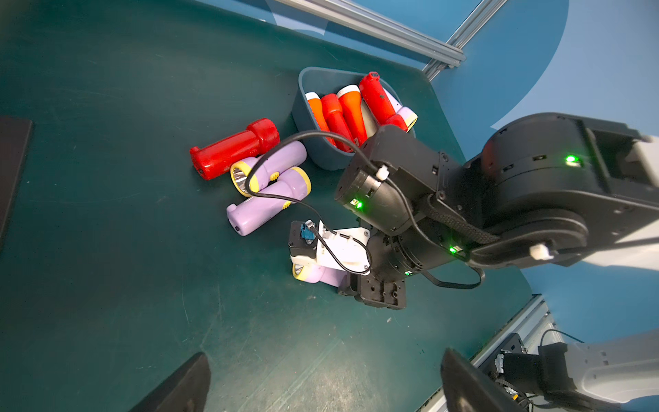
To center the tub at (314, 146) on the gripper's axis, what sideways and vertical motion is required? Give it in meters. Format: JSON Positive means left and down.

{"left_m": 0.019, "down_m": -0.012}

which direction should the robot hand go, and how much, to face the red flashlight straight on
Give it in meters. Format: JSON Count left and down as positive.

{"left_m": 0.121, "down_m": -0.024}

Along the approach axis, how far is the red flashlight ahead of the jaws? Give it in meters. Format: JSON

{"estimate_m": 0.251}

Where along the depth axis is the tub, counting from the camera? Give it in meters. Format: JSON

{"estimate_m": 0.380}

